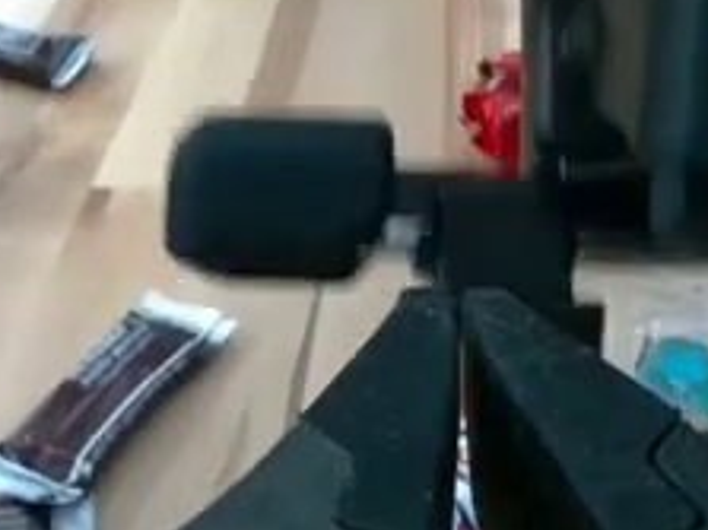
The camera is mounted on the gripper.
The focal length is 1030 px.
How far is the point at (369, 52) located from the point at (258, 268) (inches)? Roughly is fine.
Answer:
10 inches
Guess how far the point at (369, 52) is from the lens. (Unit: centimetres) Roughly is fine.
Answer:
41 centimetres
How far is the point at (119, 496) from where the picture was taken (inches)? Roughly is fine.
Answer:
11 inches
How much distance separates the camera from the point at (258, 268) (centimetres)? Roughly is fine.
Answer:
18 centimetres
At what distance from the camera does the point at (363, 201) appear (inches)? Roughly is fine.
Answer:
7 inches
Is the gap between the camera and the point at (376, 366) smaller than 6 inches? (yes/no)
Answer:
yes
